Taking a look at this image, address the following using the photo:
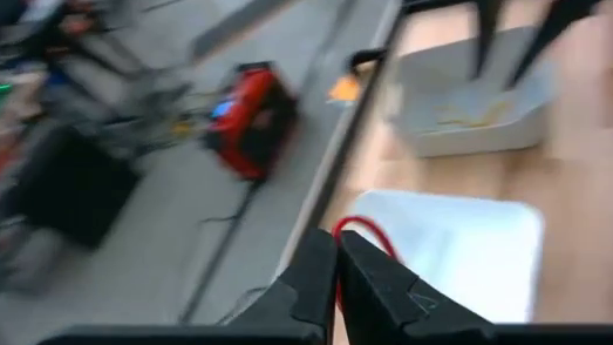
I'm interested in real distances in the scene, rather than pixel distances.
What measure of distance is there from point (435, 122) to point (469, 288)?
0.820ft

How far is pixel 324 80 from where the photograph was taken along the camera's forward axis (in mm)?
2232

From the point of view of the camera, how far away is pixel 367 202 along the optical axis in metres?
0.46

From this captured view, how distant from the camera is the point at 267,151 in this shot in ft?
6.35

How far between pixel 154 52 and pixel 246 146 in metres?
2.60

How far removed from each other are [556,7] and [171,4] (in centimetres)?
472.8

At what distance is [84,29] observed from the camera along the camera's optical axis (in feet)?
9.77

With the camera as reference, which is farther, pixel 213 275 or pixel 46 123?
pixel 46 123

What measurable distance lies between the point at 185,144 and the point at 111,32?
1465mm

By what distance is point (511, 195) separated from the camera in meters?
0.45

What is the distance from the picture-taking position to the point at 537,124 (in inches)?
17.06

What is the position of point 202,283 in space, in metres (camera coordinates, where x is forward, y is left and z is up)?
(1.819, 0.506, -0.537)

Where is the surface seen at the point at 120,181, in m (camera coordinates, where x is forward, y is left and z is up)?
(2.559, 1.269, -0.061)

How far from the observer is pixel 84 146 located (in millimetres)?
2359

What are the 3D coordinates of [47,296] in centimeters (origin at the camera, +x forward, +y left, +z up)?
(245.4, 171.6, -81.9)

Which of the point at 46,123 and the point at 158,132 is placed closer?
the point at 46,123

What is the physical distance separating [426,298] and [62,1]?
3292 millimetres

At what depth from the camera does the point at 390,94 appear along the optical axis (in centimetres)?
54.2

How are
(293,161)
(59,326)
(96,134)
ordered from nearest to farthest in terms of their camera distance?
(293,161) < (59,326) < (96,134)

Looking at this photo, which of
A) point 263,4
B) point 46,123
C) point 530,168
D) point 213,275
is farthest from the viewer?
point 263,4

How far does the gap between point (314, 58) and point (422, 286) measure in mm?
2465

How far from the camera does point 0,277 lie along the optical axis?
2593 mm

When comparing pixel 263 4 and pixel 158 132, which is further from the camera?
pixel 263 4
